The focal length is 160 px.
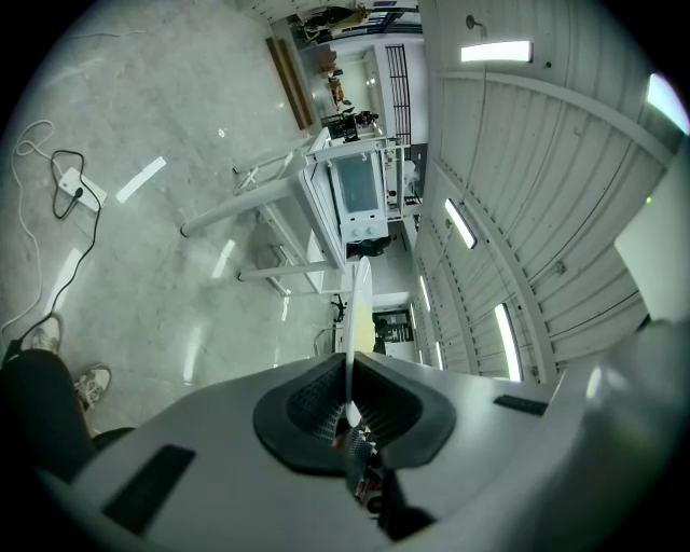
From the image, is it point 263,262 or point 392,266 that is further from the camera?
point 392,266

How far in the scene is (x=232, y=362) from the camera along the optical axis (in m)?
0.85

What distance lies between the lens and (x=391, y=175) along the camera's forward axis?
3.29m

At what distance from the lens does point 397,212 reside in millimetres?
4036

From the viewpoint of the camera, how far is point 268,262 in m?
1.38

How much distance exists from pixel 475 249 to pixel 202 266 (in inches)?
140.79

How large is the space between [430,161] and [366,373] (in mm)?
4412

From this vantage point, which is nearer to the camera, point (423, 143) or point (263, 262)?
point (263, 262)

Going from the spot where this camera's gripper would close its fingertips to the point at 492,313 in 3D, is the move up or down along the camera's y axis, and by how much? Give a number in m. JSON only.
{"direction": "down", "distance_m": 0.590}

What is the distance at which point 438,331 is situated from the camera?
4.05 metres

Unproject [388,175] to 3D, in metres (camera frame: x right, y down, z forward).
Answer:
(0.969, -2.259, 3.291)

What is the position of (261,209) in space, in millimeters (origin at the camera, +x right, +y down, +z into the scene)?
(-338, -262, 587)

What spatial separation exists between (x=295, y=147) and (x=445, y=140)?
3378mm

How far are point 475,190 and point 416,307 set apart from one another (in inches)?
120.39

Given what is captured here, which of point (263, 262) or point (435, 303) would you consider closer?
point (263, 262)

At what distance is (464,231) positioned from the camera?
7.232 ft

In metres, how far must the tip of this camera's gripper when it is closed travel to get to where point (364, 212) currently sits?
0.76

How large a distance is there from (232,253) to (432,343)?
4857mm

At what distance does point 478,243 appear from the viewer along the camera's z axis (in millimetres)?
2341

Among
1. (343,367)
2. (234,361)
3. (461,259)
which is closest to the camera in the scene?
(343,367)

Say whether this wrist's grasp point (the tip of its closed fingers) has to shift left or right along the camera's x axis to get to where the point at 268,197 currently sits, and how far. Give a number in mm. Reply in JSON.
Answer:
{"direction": "left", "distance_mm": 276}

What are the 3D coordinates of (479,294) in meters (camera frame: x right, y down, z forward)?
(2.453, 0.369, 2.502)

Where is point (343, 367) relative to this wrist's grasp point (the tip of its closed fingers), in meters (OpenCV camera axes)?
(-0.010, 0.006, -0.014)

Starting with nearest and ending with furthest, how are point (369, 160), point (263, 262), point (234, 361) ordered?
point (369, 160), point (234, 361), point (263, 262)

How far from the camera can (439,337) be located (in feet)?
13.11

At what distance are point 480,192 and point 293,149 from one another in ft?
9.13

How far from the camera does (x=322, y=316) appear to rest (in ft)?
8.42
